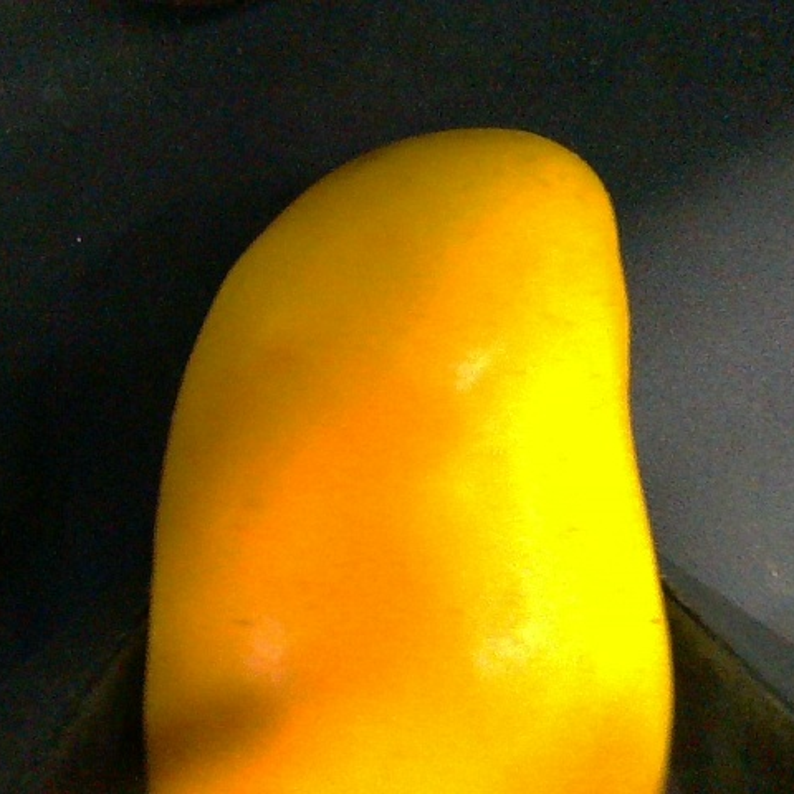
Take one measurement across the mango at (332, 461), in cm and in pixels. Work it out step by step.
Physical size ≈ 5.3 cm
Edges: (164, 461), (636, 461)
Size in pixels = 636 − 164 = 472 px
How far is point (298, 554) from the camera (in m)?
0.064
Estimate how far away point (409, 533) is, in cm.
6.3
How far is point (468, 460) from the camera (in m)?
0.064
